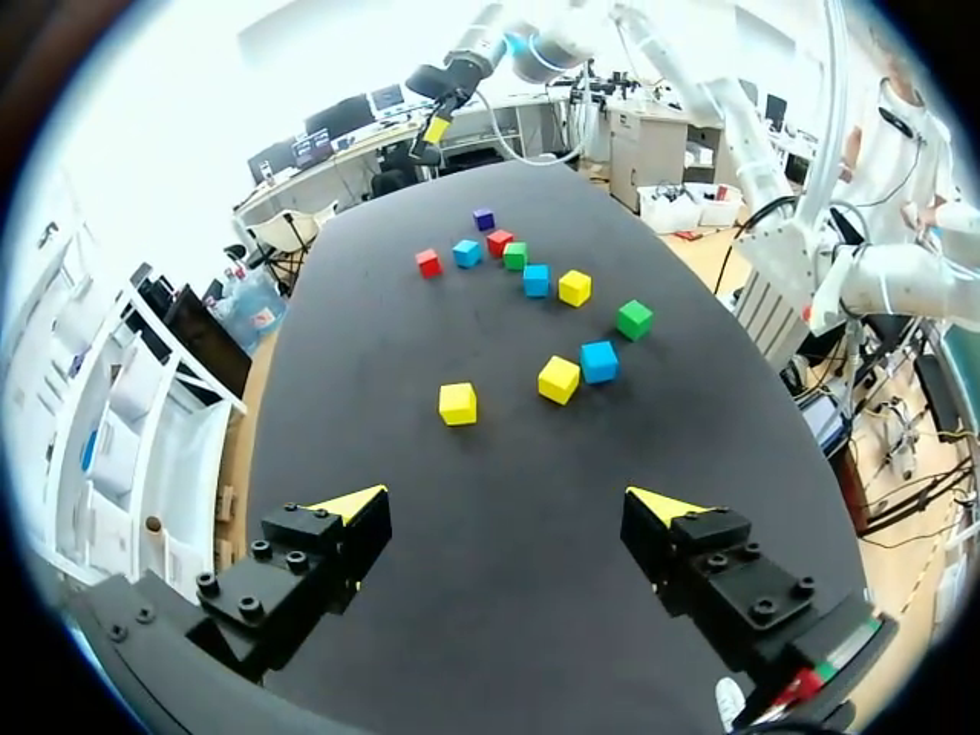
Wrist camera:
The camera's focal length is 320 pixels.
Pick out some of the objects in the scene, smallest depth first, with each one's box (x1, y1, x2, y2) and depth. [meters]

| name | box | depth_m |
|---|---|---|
| yellow cube | [438, 383, 478, 426] | 0.301 |
| yellow cube | [537, 357, 580, 406] | 0.302 |
| blue cube | [579, 341, 619, 384] | 0.308 |
| green cube | [617, 300, 654, 341] | 0.334 |
| yellow cube | [559, 270, 591, 308] | 0.376 |
| blue cube | [524, 265, 550, 297] | 0.396 |
| green cube | [504, 242, 528, 271] | 0.435 |
| blue cube | [453, 240, 482, 268] | 0.456 |
| red cube | [415, 250, 443, 279] | 0.461 |
| red cube | [487, 230, 514, 259] | 0.464 |
| purple cube | [473, 208, 496, 231] | 0.526 |
| white chair | [248, 210, 326, 296] | 1.577 |
| white storage box | [637, 187, 701, 234] | 1.621 |
| white storage box | [686, 184, 743, 228] | 1.662 |
| computer monitor | [248, 139, 294, 184] | 1.749 |

